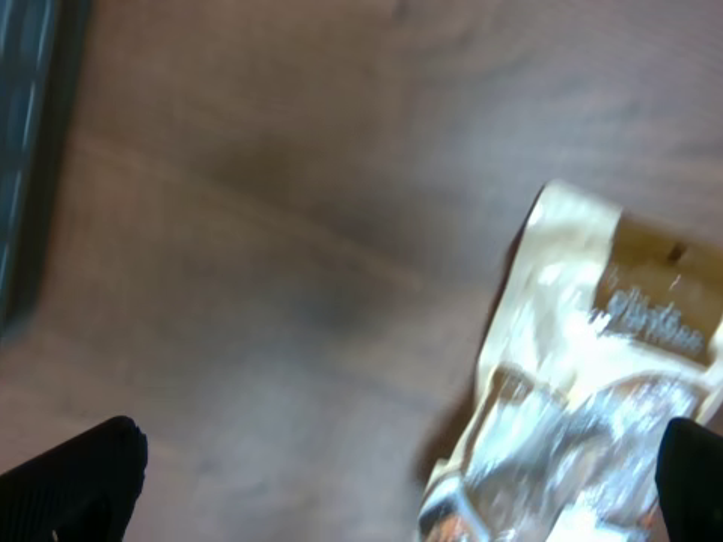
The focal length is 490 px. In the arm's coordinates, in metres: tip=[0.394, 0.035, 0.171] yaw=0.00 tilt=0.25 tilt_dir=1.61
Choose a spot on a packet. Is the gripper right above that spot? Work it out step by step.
Packet: at (643, 318)
Spot straight below the gripper: (395, 266)
Offset right in the image ≈ 0.129 m
Offset up in the image ≈ -0.021 m
Image right, in the arm's axes = (cos(yaw), sin(yaw)) = (cos(0.00), sin(0.00)) = (1.000, 0.000)
Image up, in the arm's axes = (-sin(yaw), cos(yaw)) = (0.000, 1.000)
Move = offset right · image right + offset up · image up = 0.129 · (1.000, 0.000) + (-0.021) · (0.000, 1.000) = (0.129, -0.021) m
Goal = tip + move = (0.394, 0.035) + (0.129, -0.021) = (0.523, 0.014) m
Length of the move = √(0.129² + (-0.021)²) = 0.131 m
Lined up (within 0.02 m)? 0.131 ≥ 0.02, so no
